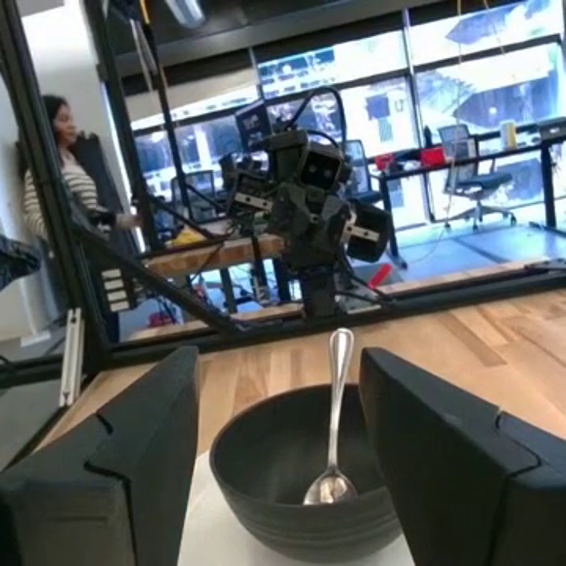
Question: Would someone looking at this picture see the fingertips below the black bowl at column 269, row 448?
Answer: No.

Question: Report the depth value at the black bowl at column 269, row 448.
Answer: ~39.5 centimeters.

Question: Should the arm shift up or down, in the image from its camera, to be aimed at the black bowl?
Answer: Down.

